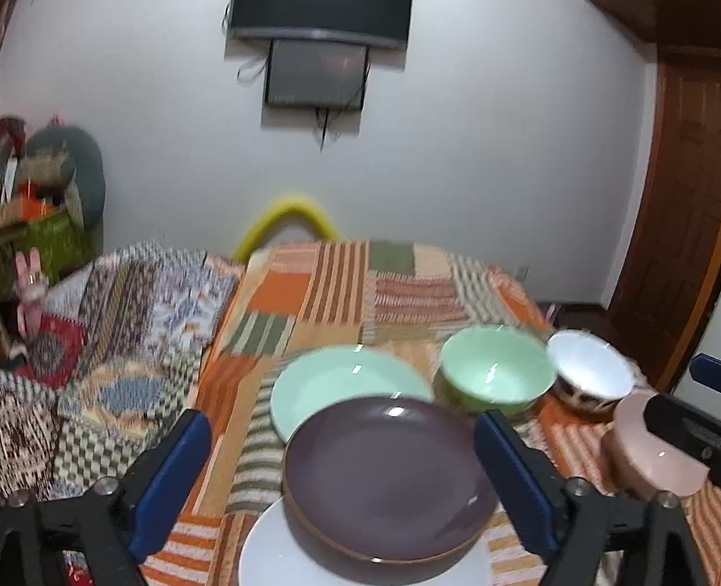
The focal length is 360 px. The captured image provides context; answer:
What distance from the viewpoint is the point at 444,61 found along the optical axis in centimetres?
132.8

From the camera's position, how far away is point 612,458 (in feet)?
1.00

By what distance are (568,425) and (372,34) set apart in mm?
1479

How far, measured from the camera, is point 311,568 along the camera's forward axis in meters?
0.21

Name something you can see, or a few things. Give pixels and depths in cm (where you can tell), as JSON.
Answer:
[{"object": "patterned blanket", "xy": [112, 346], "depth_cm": 64.8}, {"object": "pink bowl", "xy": [648, 454]}, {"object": "white bowl", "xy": [591, 369], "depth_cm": 44.6}, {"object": "wooden door", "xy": [689, 201]}, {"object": "mint green bowl", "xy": [492, 375], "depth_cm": 44.3}, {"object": "mint green plate", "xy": [337, 386], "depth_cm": 42.1}]

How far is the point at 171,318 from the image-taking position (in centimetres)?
71.2

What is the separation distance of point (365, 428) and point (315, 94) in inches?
51.89

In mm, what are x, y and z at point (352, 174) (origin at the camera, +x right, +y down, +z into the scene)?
(-33, -522, 1502)

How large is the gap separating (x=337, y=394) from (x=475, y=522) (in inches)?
8.94

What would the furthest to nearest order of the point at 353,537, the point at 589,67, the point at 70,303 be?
the point at 589,67 → the point at 70,303 → the point at 353,537

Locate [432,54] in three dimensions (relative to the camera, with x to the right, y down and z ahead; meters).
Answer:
(0.332, -1.075, 1.307)

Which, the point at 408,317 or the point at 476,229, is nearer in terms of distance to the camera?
the point at 408,317

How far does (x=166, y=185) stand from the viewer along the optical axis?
4.409 ft

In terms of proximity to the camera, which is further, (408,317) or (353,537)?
(408,317)

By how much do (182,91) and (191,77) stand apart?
0.242 feet

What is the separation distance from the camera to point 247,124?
131.6 cm

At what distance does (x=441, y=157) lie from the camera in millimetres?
1536

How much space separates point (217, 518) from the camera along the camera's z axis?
0.27 m
